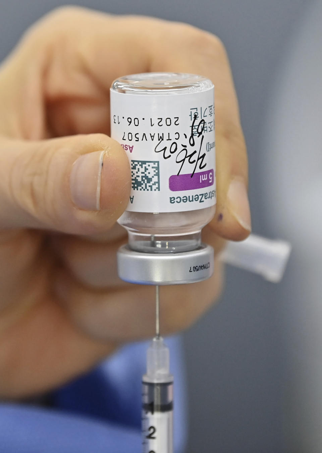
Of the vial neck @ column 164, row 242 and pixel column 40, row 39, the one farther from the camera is pixel column 40, row 39.
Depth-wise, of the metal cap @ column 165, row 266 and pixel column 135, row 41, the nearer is the metal cap @ column 165, row 266.
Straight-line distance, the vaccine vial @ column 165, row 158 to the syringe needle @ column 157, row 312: 4 cm.
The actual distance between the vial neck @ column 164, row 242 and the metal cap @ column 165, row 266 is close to 1 cm.
